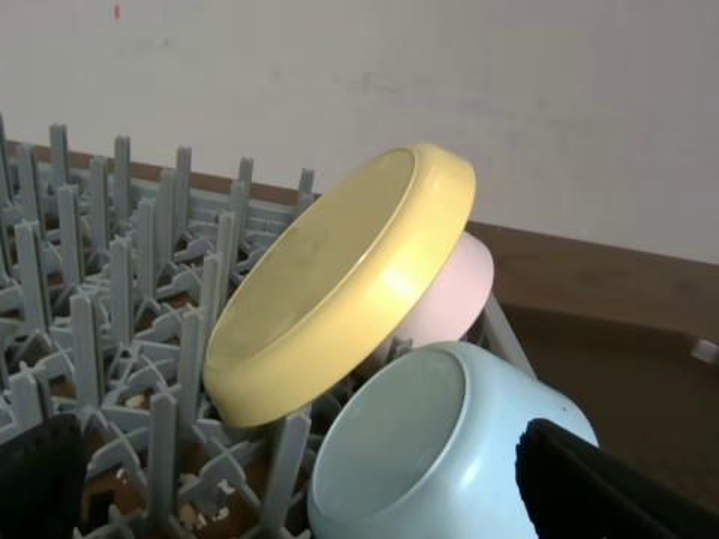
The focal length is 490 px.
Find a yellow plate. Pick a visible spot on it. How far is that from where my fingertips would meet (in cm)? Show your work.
Where the fingertips would meet: pixel (298, 442), depth ≈ 9.5 cm
Yellow plate: pixel (337, 282), depth ≈ 19.1 cm
Ahead = object depth - fingertip depth = 19.1 - 9.5 = 9.6 cm
Right of the fingertips ≈ 1.4 cm
Down from the fingertips ≈ -2.9 cm
Straight-line distance = sqrt(ahead^2 + right^2 + down^2) = sqrt(9.6^2 + 1.4^2 + (-2.9)^2) = 10.1 cm
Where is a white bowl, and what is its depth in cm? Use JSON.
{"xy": [414, 472], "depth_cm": 15.5}
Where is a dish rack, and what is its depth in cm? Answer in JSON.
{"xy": [32, 277], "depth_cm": 28.8}
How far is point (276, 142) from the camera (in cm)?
58.3
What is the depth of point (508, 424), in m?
0.15
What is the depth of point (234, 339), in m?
0.24
